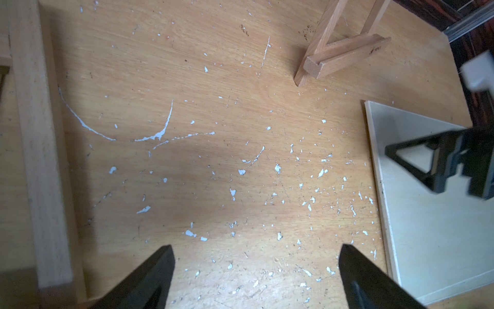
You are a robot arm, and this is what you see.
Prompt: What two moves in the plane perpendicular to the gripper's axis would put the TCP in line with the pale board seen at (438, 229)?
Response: right 35.1 centimeters and down 17.4 centimeters

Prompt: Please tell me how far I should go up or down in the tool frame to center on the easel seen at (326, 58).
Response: up 9.3 centimeters

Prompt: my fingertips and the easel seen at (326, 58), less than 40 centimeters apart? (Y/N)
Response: Y

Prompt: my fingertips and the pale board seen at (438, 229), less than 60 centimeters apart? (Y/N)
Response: Y

